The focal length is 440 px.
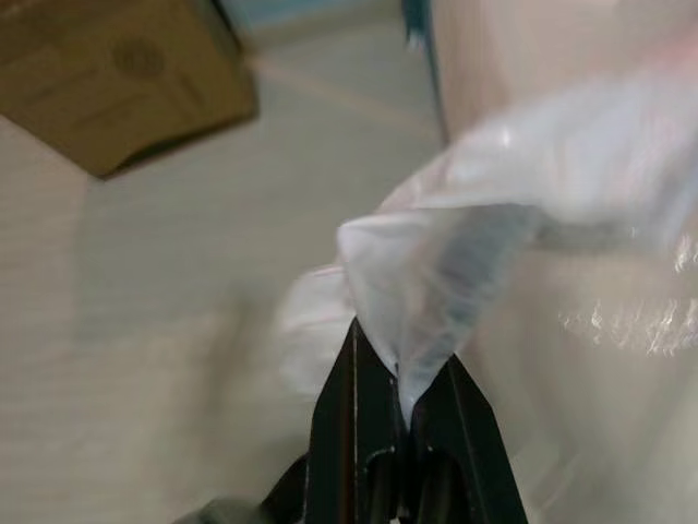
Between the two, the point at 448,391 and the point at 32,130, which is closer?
the point at 448,391

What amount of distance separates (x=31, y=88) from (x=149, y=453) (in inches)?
27.86

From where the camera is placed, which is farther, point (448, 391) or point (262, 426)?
point (262, 426)

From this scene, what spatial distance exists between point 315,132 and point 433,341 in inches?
35.11

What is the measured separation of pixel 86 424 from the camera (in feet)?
2.703

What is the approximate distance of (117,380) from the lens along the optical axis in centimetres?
84.6

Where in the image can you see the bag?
[436,273]

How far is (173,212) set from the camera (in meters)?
0.938

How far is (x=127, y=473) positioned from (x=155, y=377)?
0.169 meters

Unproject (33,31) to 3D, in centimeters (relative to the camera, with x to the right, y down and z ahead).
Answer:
(-55.5, -39.2, 78.0)

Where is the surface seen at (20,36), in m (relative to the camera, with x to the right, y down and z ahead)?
(-0.578, -0.382, 0.781)

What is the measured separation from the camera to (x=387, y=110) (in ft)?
2.910

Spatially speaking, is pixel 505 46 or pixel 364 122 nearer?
pixel 505 46

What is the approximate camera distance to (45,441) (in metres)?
0.844

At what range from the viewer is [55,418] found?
849mm

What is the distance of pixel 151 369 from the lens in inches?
32.71

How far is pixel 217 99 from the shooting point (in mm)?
921
